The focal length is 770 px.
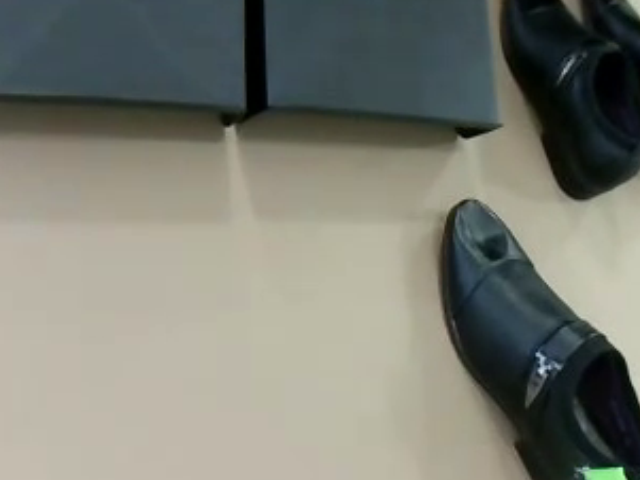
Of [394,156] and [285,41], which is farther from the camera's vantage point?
[394,156]

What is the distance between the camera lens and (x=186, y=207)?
22.35 inches

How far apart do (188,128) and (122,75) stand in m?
0.098

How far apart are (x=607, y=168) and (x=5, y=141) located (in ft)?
1.723

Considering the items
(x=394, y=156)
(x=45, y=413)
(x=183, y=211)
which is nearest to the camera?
(x=45, y=413)

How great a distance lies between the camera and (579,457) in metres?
0.541

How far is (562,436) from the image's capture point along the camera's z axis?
0.544m

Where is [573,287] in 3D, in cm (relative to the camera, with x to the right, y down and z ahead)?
(23.7, 4.3, 69.4)

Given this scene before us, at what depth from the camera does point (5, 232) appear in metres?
0.505

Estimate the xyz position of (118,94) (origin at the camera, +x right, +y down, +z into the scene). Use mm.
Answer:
(-136, -99, 501)

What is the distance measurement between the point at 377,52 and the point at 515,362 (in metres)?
0.266

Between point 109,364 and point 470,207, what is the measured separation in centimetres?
32.1

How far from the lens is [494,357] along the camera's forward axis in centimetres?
58.7

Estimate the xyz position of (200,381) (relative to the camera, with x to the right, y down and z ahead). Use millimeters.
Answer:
(-83, 97, 524)

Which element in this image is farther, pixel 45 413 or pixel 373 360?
pixel 373 360

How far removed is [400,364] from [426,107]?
206 millimetres

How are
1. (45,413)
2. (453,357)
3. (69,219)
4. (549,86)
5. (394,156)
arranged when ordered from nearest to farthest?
1. (45,413)
2. (69,219)
3. (453,357)
4. (394,156)
5. (549,86)

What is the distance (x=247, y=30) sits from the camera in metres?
0.575

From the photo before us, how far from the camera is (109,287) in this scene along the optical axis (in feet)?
1.713

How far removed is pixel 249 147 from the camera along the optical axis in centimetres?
60.9

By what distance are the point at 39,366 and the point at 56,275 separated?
0.213 feet

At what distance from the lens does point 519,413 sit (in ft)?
1.892

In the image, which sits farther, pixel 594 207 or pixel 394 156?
pixel 594 207
